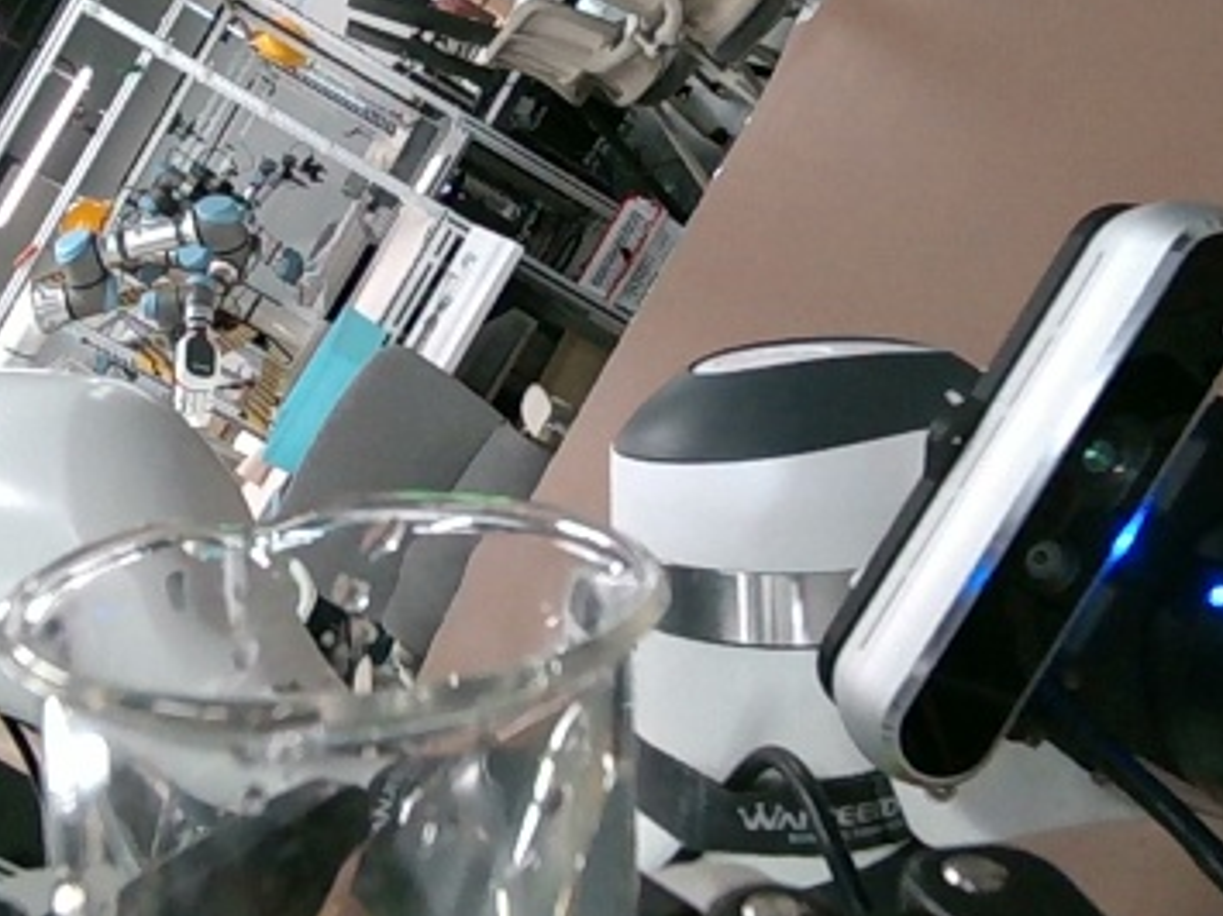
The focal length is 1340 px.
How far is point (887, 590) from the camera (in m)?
0.186
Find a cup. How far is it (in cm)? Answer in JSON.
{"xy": [339, 859], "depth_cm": 8.9}
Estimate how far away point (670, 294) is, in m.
1.253
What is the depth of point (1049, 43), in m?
0.797
